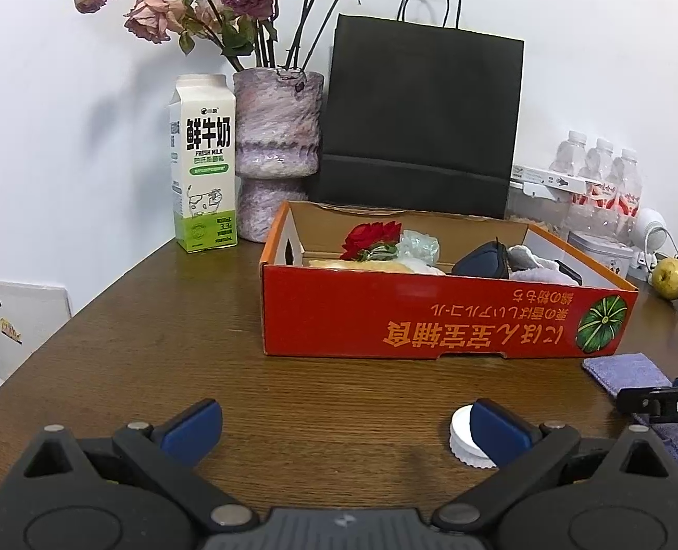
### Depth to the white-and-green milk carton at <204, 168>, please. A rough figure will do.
~45 centimetres

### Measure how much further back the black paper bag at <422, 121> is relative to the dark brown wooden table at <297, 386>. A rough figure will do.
~22 centimetres

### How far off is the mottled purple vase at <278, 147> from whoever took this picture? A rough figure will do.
~47 centimetres

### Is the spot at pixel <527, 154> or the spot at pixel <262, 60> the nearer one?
the spot at pixel <262, 60>

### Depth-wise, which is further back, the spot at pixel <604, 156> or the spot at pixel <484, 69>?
the spot at pixel <604, 156>

